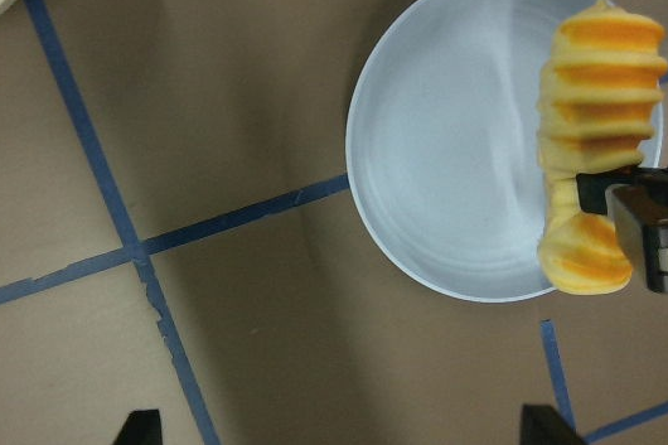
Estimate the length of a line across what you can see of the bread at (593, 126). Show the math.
Physical span ≈ 13.8 cm
Edge pixels: (565, 292), (615, 7)
Span in pixels = √((615 - 565)² + (292 - 7)²) = 289 px
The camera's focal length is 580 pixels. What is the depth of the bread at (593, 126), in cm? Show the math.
Distance = focal length · physical span / span in pixels = 580 · 13.8 / 289 = 27.7 cm
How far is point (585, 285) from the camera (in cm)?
28.4
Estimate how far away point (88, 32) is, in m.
0.327
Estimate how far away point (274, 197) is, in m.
0.361
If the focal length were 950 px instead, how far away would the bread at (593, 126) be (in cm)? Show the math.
Distance = focal length · physical span / span in pixels = 950 · 13.8 / 289 = 45.4 cm
